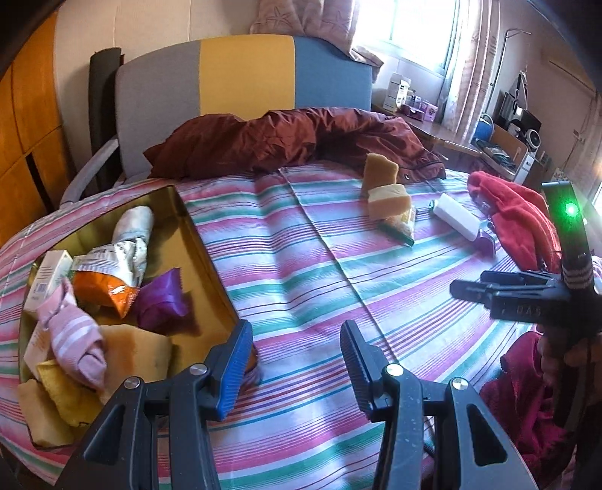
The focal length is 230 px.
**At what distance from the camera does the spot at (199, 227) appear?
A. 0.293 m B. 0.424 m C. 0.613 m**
A. 0.293 m

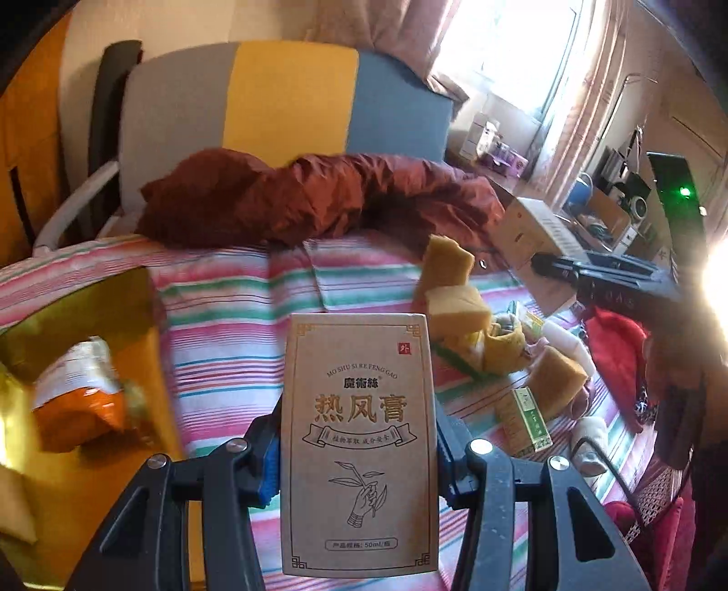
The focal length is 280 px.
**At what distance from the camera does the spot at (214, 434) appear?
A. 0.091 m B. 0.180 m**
B. 0.180 m

